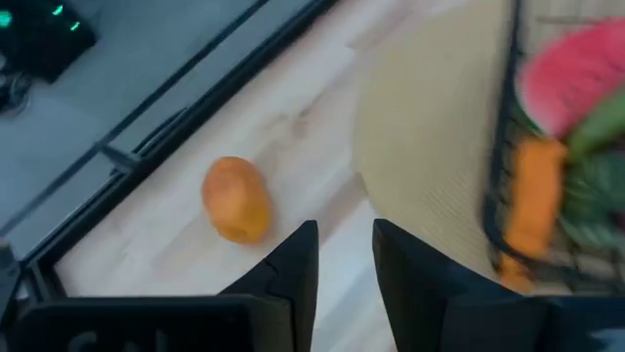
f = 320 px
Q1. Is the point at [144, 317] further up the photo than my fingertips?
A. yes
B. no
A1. B.

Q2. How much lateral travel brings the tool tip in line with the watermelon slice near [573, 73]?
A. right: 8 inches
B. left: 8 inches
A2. A.

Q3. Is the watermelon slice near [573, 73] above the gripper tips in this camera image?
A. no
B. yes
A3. B.

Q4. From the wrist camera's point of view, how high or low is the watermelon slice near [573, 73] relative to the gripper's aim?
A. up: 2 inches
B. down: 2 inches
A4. A.

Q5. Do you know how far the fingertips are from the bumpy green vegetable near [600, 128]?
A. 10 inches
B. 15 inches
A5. A.

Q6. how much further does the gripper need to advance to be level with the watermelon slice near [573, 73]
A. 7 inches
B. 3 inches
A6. A.

